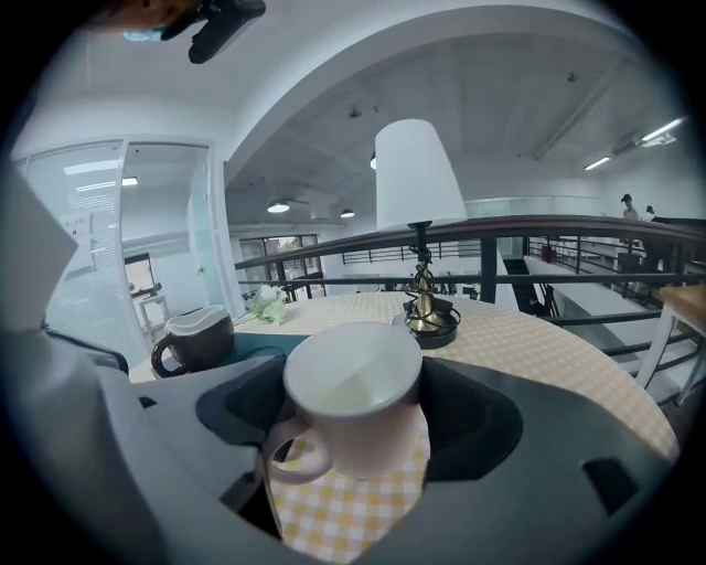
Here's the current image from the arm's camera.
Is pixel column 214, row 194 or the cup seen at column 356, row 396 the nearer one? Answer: The cup seen at column 356, row 396.
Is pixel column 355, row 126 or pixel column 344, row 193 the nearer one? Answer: Pixel column 355, row 126.
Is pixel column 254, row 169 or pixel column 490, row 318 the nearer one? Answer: Pixel column 490, row 318.
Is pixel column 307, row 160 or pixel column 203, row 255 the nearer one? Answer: Pixel column 203, row 255.
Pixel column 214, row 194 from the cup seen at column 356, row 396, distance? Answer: 2.05 meters.
